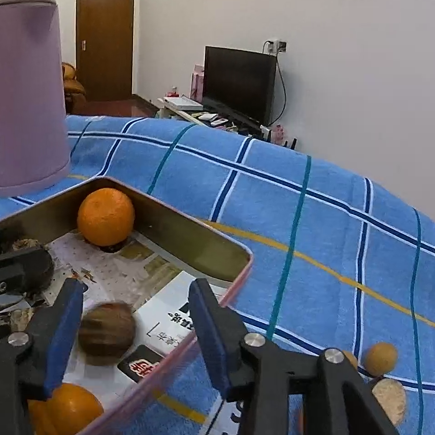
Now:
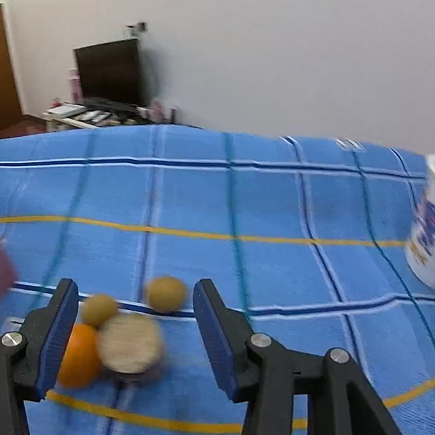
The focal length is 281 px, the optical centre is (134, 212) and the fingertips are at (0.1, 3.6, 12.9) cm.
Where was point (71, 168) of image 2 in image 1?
[286, 191]
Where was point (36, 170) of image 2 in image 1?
[245, 177]
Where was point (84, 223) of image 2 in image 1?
[303, 260]
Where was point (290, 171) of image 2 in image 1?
out of view
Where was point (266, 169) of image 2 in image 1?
out of view
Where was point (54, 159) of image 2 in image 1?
[267, 172]
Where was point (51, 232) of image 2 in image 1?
[269, 259]
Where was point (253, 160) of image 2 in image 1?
[433, 245]
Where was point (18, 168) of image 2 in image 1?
[223, 167]
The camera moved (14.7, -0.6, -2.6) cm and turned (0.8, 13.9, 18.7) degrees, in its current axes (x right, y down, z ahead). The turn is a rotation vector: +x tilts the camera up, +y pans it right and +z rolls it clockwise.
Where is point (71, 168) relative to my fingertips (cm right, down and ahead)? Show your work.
Match in image 1: (286, 191)
Lens distortion: too large to triangulate
Depth ≈ 30.8 cm
Right of the camera ≈ -7.1 cm
Down from the camera ≈ -5.0 cm
From the fingertips = (right, down, depth) - fingertips = (-7.1, -5.0, 30.8) - (0.1, 3.6, 12.9) = (-7.2, -8.6, 17.9) cm
Between the fingers? no
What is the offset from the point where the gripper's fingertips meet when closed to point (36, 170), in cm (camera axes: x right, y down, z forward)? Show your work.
Match in image 1: (245, 177)
Lens distortion: too large to triangulate
Depth ≈ 31.6 cm
Right of the camera ≈ -11.6 cm
Down from the camera ≈ -5.1 cm
From the fingertips = (right, down, depth) - fingertips = (-11.6, -5.1, 31.6) - (0.1, 3.6, 12.9) = (-11.7, -8.7, 18.7) cm
Between the fingers? no
